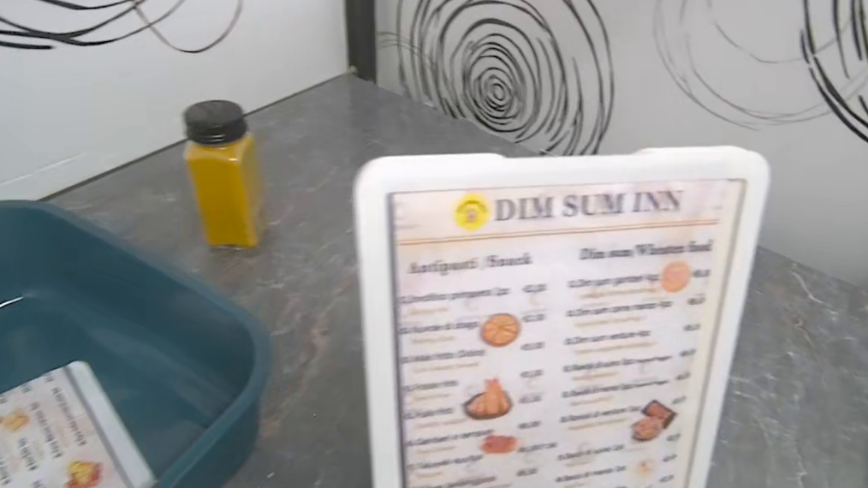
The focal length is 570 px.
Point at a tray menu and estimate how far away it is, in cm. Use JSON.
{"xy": [556, 288], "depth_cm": 22.9}
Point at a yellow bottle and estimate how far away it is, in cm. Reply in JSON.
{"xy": [220, 153], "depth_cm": 42.7}
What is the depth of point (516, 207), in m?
0.213
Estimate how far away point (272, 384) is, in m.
0.385
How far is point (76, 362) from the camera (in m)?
0.371
